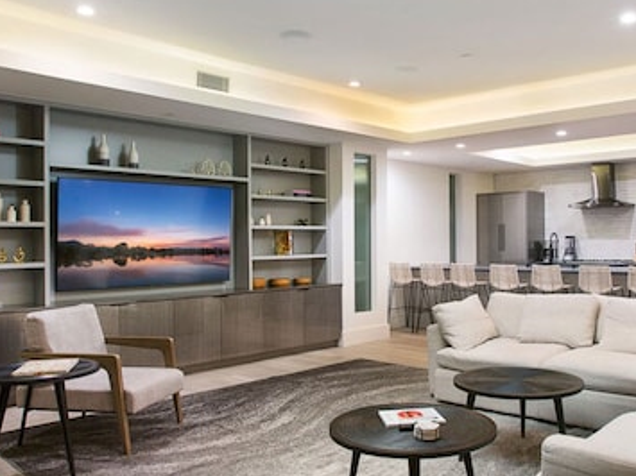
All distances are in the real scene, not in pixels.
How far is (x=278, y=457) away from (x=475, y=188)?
25.8ft

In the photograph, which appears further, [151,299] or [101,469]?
[151,299]

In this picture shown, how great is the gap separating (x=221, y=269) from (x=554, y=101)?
13.0 ft

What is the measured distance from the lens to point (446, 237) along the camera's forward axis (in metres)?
10.1

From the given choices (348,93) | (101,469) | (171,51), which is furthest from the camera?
(348,93)

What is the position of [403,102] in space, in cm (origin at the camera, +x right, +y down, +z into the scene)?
(103, -159, 748)

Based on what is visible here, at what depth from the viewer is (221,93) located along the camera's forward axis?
5949 millimetres

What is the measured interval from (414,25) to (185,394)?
3476 mm

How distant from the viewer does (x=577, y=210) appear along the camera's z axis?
968cm

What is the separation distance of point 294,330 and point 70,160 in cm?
277

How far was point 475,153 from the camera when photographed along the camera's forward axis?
840 cm

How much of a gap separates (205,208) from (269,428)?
10.2 feet

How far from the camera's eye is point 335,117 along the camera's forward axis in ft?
22.6

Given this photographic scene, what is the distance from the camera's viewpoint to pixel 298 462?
3576 mm

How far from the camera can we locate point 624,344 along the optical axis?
417 centimetres

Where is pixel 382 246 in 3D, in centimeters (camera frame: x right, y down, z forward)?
(84, 11, 806)

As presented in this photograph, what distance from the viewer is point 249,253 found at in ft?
22.9

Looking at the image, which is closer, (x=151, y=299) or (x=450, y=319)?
(x=450, y=319)

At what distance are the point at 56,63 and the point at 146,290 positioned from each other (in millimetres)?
2382

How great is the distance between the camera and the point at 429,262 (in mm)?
9749

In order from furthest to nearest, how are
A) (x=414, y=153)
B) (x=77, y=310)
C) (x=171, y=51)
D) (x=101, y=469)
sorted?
(x=414, y=153) → (x=171, y=51) → (x=77, y=310) → (x=101, y=469)

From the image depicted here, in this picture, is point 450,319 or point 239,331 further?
point 239,331

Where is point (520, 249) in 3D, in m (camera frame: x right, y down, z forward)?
(3.27, 0.19, 9.84)
